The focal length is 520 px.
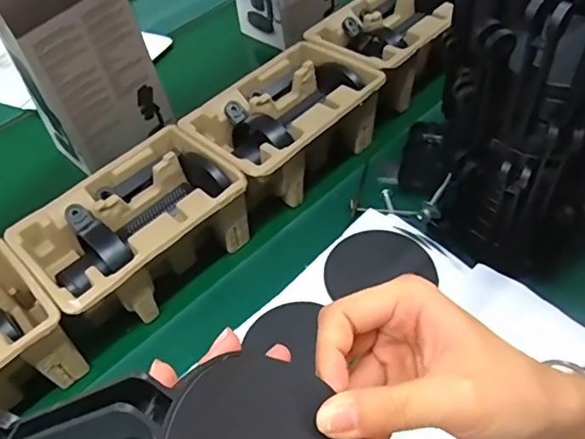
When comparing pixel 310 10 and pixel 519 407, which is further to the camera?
pixel 310 10

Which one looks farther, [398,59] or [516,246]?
[398,59]

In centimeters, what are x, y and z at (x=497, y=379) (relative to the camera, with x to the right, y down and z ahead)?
(8.6, 6.7, 22.3)

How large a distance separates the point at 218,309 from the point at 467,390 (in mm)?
440

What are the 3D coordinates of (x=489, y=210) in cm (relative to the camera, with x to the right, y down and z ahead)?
(18.2, -0.8, 49.3)

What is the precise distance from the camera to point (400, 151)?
0.660m

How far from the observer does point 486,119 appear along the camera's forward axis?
1.415ft

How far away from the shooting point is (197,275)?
2.016ft

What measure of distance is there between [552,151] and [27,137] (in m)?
0.676

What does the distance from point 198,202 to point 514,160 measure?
0.300 m

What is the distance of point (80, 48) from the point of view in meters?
0.605

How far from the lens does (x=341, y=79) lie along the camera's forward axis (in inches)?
25.75

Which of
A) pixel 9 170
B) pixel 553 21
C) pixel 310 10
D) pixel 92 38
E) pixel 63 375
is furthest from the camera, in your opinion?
pixel 310 10

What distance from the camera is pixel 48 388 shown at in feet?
1.741

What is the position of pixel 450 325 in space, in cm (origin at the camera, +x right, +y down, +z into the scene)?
(7.0, 4.7, 23.7)

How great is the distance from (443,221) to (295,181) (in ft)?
0.565

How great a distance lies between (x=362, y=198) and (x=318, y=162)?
0.262 feet

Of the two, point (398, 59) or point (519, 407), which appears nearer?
point (519, 407)

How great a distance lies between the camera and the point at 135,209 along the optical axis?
581mm

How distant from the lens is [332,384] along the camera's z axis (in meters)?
0.223

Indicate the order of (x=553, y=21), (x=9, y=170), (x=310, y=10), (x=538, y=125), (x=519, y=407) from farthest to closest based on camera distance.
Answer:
(x=310, y=10) → (x=9, y=170) → (x=538, y=125) → (x=553, y=21) → (x=519, y=407)

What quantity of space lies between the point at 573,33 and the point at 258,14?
0.564 metres

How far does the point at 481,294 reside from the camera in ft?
1.491
